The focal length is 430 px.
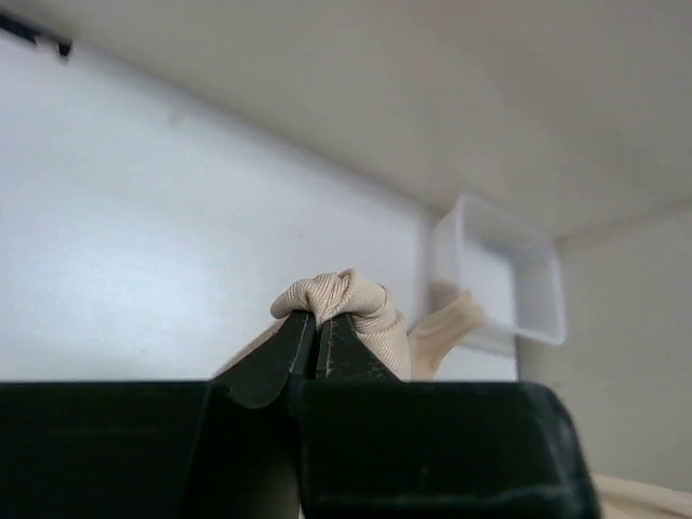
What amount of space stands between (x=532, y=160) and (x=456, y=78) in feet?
0.80

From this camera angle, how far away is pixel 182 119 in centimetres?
65.0

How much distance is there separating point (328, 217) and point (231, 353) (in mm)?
296

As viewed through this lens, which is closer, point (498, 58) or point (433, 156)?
point (498, 58)

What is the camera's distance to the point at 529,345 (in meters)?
1.02

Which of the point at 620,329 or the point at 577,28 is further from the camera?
the point at 620,329

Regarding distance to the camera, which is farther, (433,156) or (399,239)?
(399,239)

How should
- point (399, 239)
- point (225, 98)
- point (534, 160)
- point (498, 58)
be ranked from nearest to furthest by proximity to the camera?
point (498, 58), point (225, 98), point (534, 160), point (399, 239)

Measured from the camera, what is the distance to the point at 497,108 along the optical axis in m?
0.63

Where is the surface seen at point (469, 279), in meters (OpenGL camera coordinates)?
(0.294, -0.035, -0.945)

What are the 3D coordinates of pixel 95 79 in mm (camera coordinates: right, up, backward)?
(-341, 259, -591)

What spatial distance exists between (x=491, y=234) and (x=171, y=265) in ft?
2.33

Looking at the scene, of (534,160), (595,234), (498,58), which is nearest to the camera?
(498,58)

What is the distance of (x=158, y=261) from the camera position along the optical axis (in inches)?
22.67

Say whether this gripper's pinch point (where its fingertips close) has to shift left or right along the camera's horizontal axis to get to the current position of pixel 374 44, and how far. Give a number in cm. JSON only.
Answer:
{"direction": "right", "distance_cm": 5.3}

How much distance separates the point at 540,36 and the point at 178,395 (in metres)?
0.62

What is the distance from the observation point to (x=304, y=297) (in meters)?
0.13

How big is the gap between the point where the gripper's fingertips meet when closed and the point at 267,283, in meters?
0.52

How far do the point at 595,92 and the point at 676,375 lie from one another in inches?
21.45

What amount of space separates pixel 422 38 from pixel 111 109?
0.43m

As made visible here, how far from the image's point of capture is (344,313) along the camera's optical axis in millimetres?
131

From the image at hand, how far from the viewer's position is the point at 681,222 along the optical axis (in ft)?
2.66

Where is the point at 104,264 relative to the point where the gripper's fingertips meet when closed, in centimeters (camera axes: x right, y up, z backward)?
(-29.1, 1.6, -38.6)

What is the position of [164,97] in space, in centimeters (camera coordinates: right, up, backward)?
(-26.4, 25.3, -64.3)

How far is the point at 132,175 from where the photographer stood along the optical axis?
1.922 feet

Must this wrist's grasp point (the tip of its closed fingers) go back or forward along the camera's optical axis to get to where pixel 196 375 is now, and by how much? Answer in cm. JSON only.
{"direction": "forward", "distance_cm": 41.4}

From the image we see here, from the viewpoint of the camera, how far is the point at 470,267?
958 millimetres
